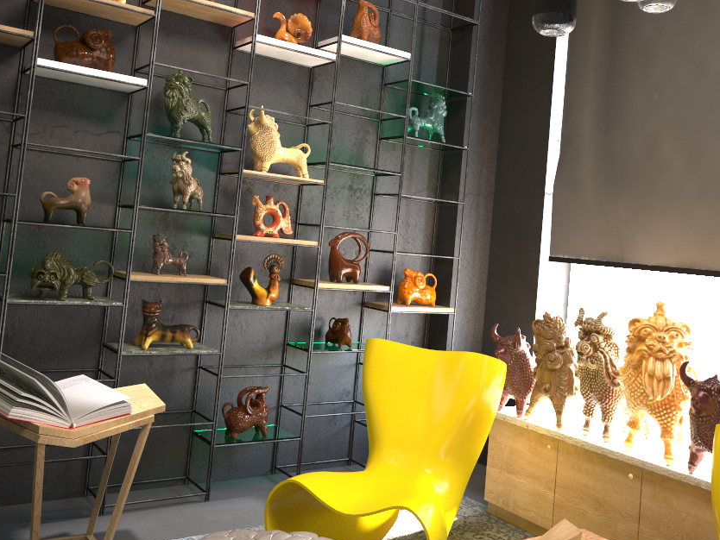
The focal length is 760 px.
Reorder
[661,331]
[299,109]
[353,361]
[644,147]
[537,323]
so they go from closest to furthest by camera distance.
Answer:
[661,331] → [537,323] → [644,147] → [299,109] → [353,361]

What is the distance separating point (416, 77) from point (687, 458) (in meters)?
2.66

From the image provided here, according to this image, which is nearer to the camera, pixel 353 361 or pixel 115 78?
pixel 115 78

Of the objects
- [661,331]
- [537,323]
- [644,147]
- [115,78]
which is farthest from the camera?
[644,147]

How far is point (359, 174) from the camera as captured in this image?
4.52 metres

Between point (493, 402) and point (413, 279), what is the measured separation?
1.40 m

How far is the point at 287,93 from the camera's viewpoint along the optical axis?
420 centimetres

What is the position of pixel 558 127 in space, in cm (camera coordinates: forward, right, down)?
(455, 121, -87)

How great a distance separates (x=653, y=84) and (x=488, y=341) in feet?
6.17

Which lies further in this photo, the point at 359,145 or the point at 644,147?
the point at 359,145

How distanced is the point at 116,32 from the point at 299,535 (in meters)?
2.50

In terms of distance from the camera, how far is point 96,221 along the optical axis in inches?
146

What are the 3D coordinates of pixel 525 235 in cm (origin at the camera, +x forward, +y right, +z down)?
(464, 101, -21)

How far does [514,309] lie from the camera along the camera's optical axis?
4701 millimetres

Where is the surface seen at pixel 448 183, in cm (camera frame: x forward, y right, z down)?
(481, 56, -55)

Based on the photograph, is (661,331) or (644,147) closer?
(661,331)

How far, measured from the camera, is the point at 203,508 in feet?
12.4

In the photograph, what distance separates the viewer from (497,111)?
485cm

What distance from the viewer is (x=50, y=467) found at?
370 centimetres

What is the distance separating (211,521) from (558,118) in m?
2.93

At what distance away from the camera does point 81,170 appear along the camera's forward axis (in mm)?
3640

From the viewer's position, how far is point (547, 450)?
12.0 feet

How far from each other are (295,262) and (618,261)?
177cm
